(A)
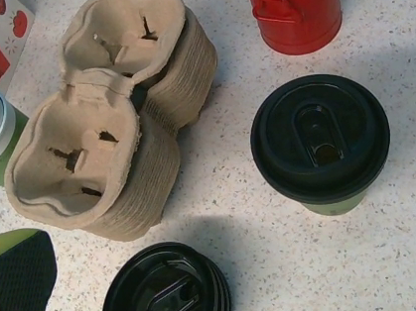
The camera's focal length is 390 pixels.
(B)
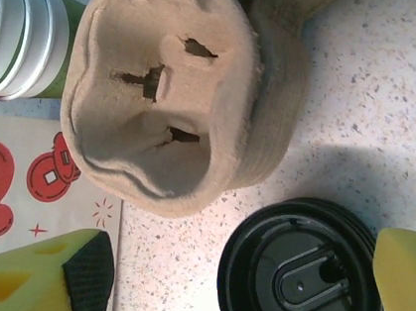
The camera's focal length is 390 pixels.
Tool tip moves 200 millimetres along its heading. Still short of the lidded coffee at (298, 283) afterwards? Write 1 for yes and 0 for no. 0
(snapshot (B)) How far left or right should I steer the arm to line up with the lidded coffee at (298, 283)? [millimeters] 34 right
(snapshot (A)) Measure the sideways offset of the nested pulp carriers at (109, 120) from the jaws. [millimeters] 103 left
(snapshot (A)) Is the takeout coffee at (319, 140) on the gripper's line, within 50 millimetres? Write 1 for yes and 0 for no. 0
